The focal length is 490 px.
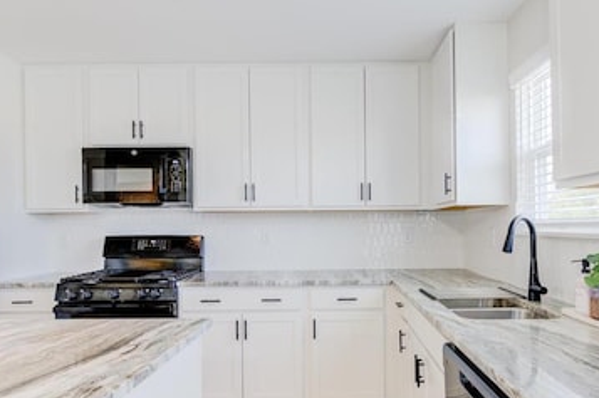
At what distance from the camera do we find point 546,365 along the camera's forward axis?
1135 millimetres

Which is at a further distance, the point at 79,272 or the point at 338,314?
the point at 79,272

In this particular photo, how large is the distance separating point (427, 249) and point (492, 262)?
0.73 meters

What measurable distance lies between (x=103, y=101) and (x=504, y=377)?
10.8 feet

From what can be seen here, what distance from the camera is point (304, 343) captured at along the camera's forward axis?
3.10 meters

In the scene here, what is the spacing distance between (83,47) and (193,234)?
4.70 feet

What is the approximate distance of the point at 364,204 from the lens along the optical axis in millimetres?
3420

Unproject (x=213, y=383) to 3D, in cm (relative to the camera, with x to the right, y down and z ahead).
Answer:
(-53, 117, 309)

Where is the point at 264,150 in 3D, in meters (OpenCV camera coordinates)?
(-0.24, -0.33, 3.48)

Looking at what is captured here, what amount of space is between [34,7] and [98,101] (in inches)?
37.2

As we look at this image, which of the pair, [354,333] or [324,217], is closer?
[354,333]

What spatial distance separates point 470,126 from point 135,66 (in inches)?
91.8

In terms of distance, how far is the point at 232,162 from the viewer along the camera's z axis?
11.5 ft

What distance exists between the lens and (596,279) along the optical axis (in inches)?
60.2

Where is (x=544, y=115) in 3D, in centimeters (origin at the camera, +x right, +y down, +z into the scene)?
(119, -40, 231)

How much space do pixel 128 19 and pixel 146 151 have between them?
0.90 m

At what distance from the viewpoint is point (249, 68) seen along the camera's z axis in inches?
138

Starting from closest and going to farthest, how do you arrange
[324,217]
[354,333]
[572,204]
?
1. [572,204]
2. [354,333]
3. [324,217]

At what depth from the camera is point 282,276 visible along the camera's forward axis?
3422 millimetres

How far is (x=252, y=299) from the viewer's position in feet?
10.2

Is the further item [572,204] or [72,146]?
[72,146]

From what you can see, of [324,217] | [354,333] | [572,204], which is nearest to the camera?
[572,204]

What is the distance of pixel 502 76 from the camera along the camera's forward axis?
8.90 ft
